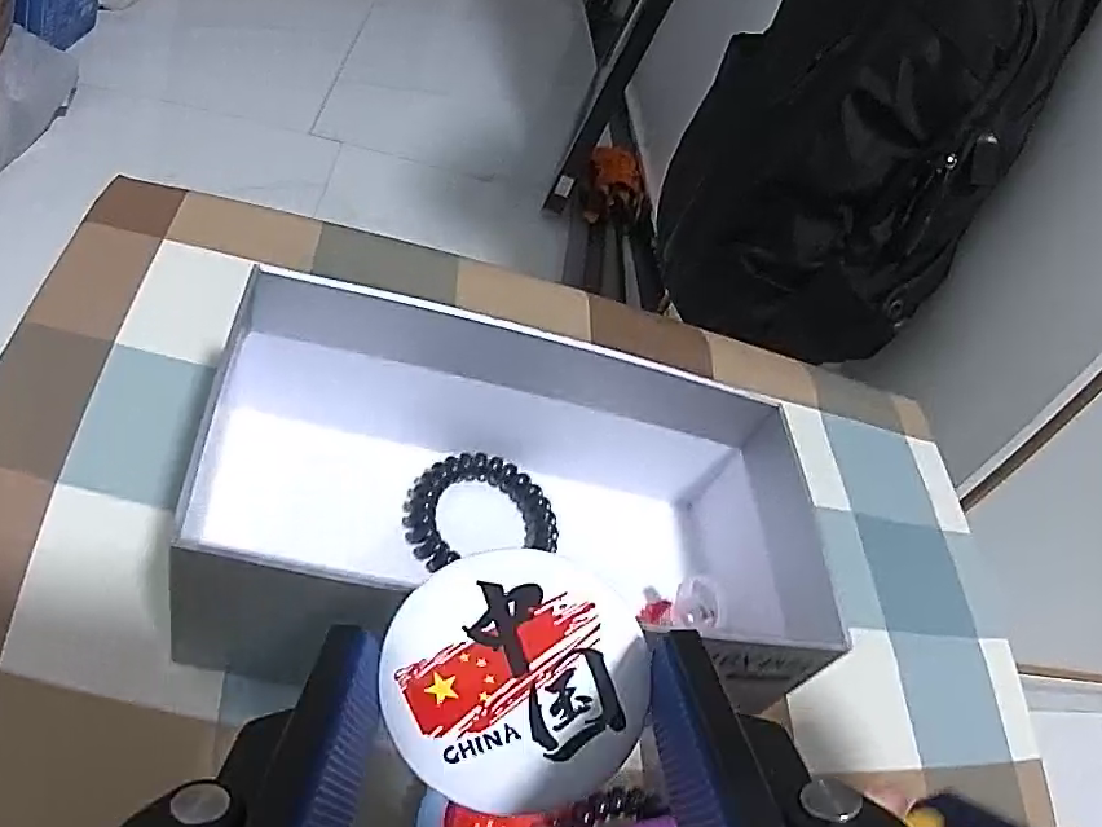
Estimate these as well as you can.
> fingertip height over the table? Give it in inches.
3.6 in
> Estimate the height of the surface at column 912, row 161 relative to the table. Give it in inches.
3.5 in
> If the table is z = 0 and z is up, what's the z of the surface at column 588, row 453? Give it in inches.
0.6 in
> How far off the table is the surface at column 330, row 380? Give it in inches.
0.9 in
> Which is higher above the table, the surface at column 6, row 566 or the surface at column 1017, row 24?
the surface at column 1017, row 24
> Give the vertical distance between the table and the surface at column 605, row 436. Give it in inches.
1.0 in
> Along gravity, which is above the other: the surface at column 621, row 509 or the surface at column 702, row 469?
the surface at column 702, row 469
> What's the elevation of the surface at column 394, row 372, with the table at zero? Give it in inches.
1.2 in
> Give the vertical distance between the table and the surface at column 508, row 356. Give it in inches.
1.9 in
